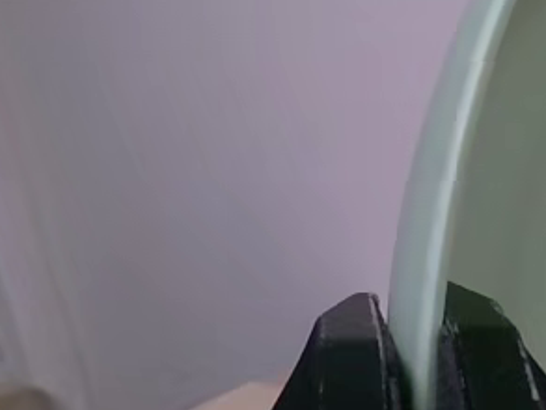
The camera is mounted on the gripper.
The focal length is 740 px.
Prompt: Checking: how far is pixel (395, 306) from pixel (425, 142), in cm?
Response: 1.8 cm

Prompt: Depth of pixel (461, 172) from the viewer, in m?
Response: 0.074 m

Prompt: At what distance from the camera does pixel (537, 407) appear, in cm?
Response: 6.4 cm

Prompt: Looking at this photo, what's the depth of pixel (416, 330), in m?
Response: 0.073 m

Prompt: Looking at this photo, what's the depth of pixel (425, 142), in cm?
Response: 8.1 cm

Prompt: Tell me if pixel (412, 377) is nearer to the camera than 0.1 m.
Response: yes

